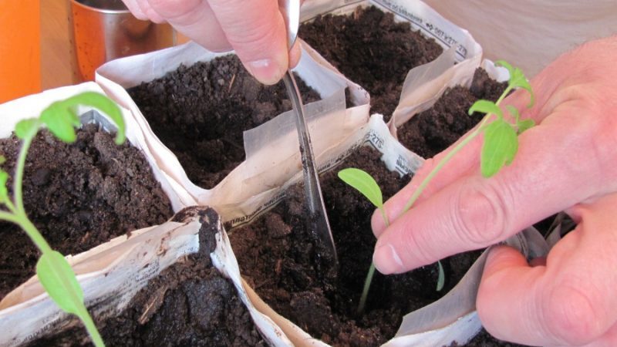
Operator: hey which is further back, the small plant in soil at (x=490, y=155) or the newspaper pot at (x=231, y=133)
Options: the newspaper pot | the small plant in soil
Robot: the newspaper pot
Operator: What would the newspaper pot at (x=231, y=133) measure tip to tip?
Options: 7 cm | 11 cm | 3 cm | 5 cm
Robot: 11 cm
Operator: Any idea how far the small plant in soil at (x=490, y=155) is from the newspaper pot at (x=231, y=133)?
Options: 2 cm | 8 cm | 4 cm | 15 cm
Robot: 15 cm
